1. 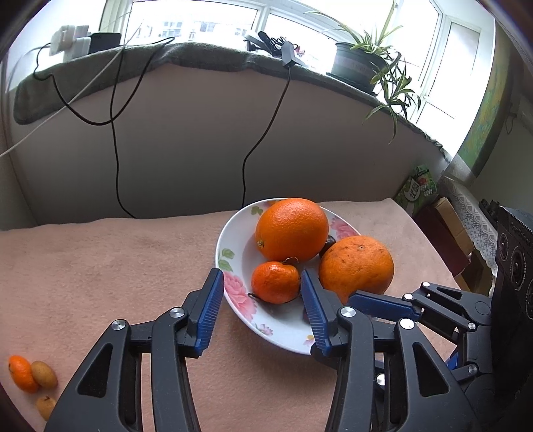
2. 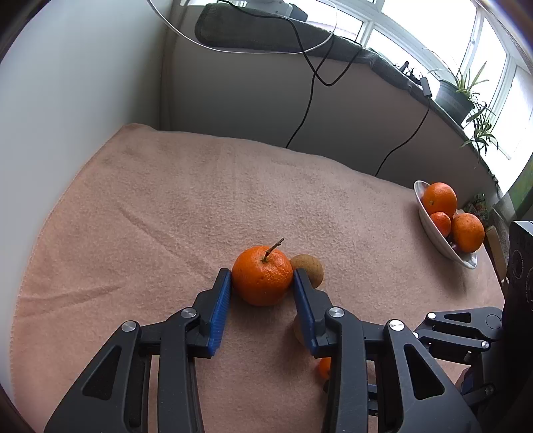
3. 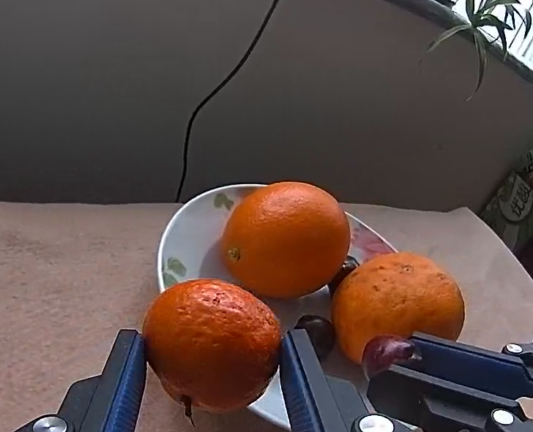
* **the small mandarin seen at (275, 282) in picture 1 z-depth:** 6.1 in
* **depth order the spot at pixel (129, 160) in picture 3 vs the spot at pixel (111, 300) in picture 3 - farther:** The spot at pixel (129, 160) in picture 3
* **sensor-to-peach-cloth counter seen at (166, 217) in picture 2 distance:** 5.6 in
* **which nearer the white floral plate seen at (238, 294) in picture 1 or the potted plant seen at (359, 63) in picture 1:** The white floral plate
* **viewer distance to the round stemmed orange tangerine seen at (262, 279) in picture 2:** 4.1 in
